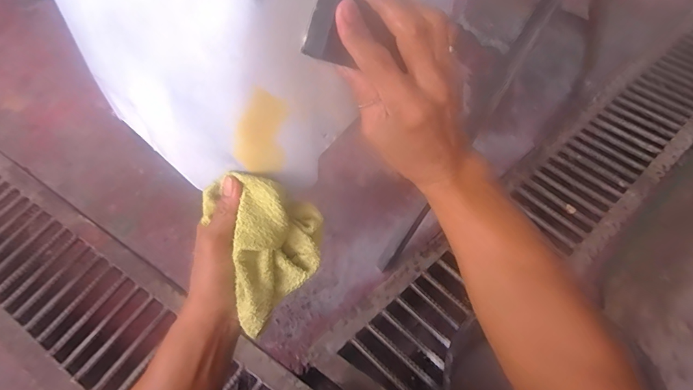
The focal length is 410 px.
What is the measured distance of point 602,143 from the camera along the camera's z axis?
4.174 feet

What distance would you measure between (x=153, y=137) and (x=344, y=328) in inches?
25.78

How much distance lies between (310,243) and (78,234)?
1.051 m

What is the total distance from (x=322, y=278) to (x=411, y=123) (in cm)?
75.4

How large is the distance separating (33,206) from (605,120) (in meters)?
1.804

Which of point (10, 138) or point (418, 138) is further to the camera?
point (10, 138)

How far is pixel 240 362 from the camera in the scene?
0.885 meters

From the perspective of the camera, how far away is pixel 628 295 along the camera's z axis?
99.8cm

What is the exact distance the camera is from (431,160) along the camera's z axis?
31.4cm

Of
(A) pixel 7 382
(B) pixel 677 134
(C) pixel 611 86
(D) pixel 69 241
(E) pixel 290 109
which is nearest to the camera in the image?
(E) pixel 290 109

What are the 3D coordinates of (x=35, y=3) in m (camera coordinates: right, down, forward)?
(-1.404, -0.869, 1.834)

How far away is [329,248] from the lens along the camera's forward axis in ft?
3.441

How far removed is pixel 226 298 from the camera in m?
0.359

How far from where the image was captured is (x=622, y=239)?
3.547 feet

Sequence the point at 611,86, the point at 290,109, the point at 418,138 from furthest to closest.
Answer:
1. the point at 611,86
2. the point at 290,109
3. the point at 418,138

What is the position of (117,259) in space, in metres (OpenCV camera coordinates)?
(-0.607, 0.171, 1.074)

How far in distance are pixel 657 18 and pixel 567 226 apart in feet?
4.212

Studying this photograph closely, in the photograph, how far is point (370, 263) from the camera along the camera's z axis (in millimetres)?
1035

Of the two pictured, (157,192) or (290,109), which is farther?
(157,192)

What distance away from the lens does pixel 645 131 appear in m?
1.305

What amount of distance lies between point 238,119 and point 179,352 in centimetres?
21.0

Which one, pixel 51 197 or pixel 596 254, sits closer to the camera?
pixel 596 254

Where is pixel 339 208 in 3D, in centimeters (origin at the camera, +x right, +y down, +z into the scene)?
(-1.8, 3.7, 112.1)
